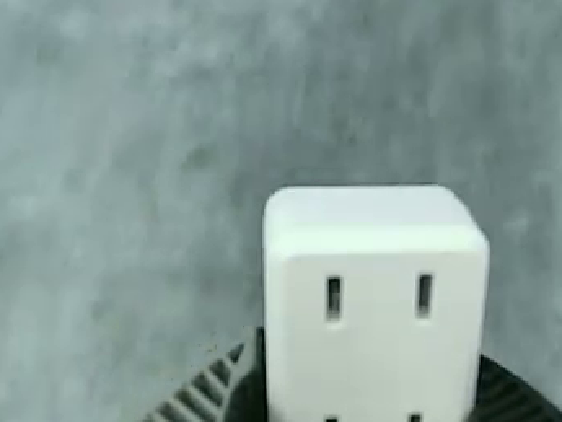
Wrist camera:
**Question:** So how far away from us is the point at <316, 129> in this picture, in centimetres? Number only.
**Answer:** 13.5

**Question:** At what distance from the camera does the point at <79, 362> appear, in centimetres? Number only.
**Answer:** 13.9

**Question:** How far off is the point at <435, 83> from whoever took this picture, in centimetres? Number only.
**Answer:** 13.4

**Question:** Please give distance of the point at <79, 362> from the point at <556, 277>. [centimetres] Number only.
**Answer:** 9.1

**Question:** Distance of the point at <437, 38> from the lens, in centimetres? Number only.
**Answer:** 13.3

